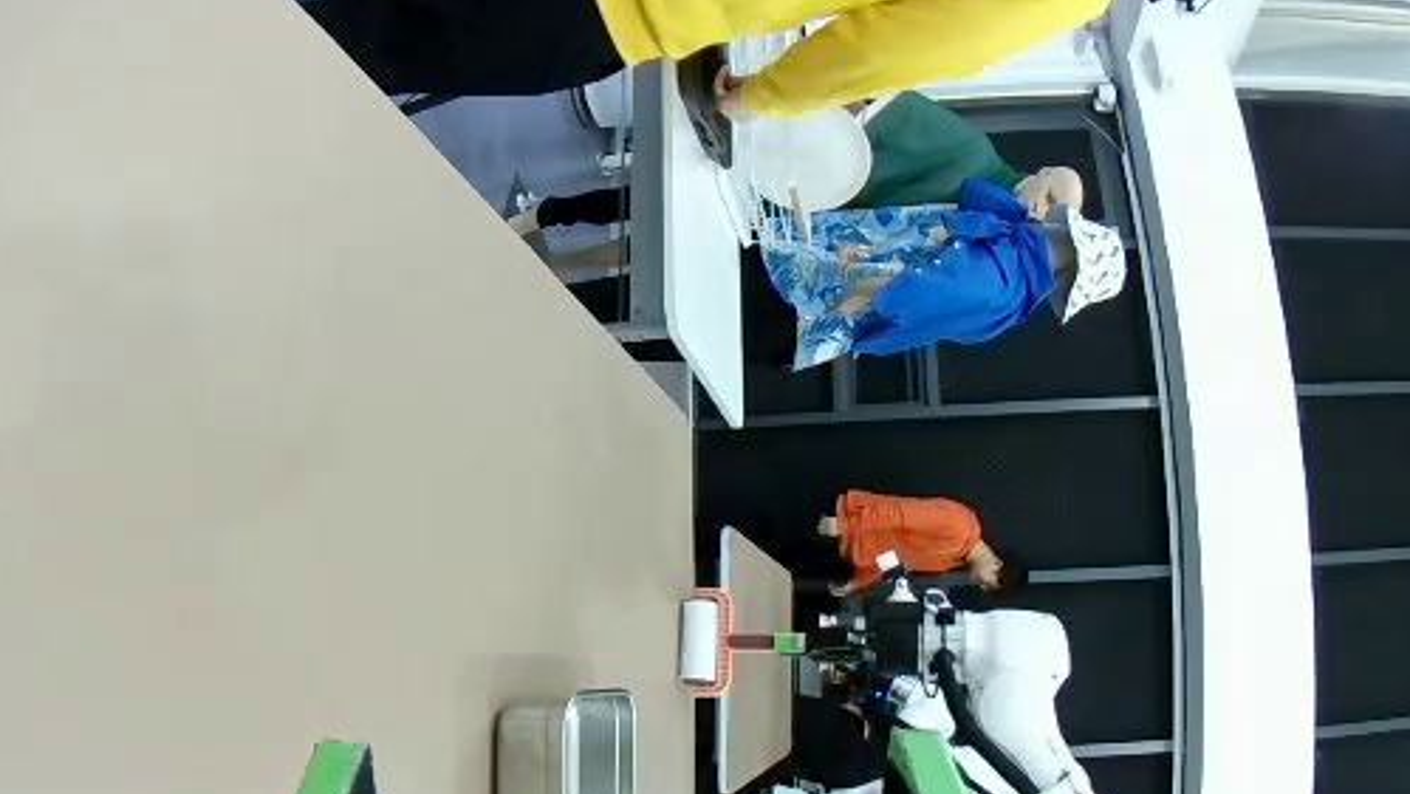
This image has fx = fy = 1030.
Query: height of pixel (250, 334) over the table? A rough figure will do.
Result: 0.00 metres
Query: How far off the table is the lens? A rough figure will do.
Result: 0.28 metres
